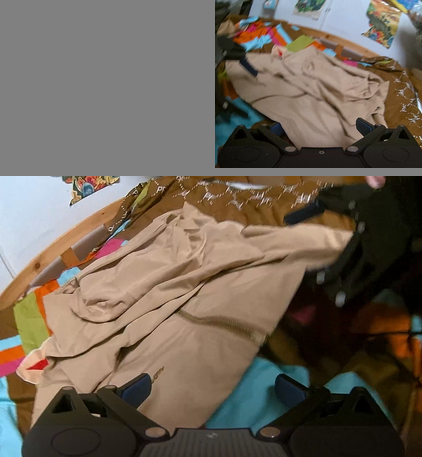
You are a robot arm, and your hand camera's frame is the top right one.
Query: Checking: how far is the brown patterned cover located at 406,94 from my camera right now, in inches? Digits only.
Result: 13.8
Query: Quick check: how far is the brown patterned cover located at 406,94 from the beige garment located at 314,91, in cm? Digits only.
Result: 39.8
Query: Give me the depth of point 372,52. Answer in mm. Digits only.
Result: 624
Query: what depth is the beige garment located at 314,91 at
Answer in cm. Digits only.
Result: 31.6
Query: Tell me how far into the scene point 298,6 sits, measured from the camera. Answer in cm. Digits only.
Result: 72.9
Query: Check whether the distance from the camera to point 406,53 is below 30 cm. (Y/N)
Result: N
